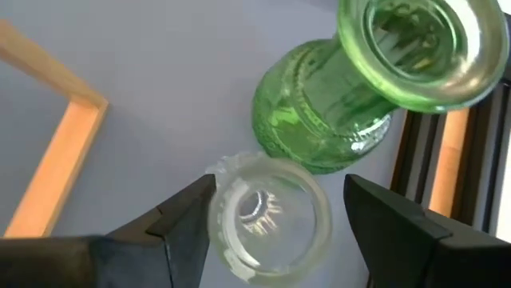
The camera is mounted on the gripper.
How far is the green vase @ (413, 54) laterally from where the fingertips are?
0.043 m right
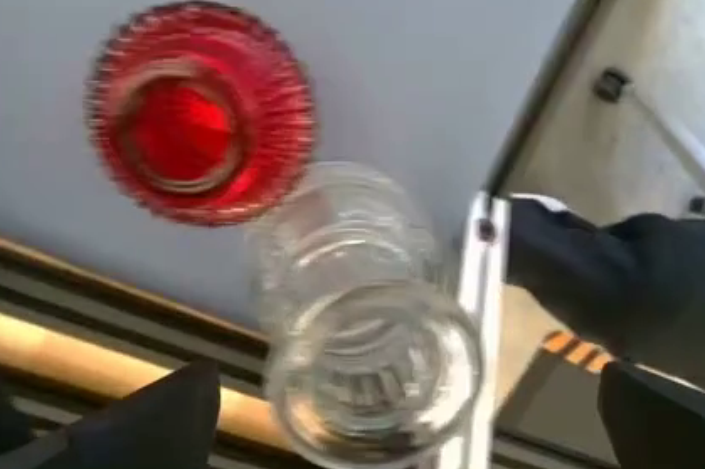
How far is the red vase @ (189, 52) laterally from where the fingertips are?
0.049 m left
